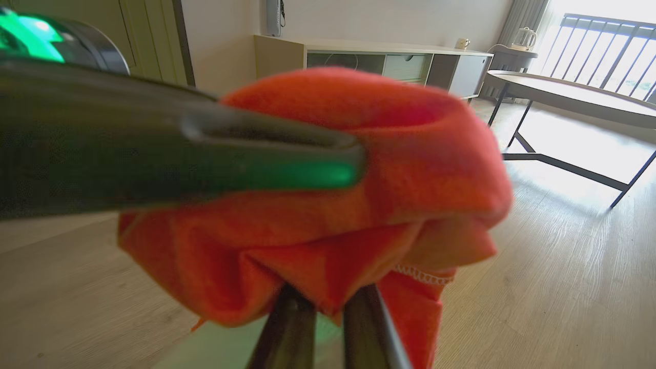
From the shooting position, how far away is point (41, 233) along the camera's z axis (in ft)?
2.423

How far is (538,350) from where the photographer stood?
0.591 metres

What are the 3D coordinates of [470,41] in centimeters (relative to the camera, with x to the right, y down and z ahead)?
(142.0, -140.7, 246.4)

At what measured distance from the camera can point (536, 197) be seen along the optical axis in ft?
3.944

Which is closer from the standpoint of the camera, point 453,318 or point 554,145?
point 453,318

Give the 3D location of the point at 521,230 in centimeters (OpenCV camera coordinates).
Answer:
(76.0, 17.9, 98.0)

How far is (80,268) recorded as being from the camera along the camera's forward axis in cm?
65.2

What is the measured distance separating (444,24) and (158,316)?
2.571m

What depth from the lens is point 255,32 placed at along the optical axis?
1.140 metres

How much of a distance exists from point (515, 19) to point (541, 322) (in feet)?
11.095

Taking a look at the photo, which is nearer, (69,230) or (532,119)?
(69,230)

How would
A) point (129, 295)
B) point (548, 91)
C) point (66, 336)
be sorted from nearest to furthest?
point (66, 336), point (129, 295), point (548, 91)

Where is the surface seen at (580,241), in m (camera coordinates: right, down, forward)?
(0.980, 0.218, 0.948)

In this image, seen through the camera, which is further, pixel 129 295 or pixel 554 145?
pixel 554 145

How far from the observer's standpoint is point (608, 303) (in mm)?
718

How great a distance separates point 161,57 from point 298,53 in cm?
55.6

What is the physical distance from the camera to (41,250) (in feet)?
2.258

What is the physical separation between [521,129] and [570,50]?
1583 millimetres

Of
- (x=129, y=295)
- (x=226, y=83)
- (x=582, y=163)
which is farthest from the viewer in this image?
(x=582, y=163)

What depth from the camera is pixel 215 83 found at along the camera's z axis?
113.7cm

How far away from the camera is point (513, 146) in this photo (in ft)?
5.548

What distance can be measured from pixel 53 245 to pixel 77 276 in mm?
179

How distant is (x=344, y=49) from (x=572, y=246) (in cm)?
119.4
